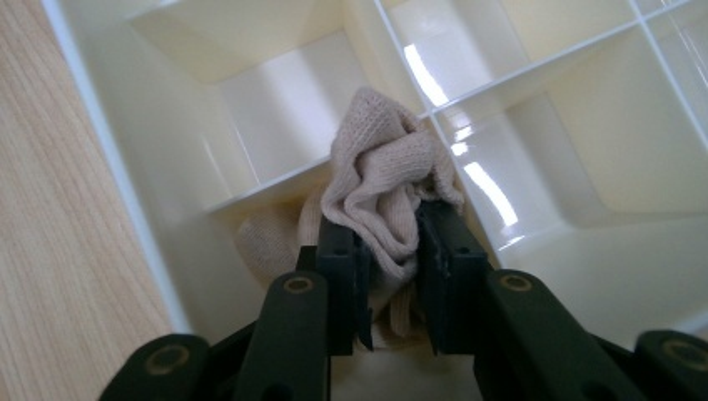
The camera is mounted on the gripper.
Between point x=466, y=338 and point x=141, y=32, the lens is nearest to point x=466, y=338.
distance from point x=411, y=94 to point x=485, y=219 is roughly 7.3 cm
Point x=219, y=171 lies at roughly 12.2 cm from the camera.
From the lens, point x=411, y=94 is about 8.7 cm away.
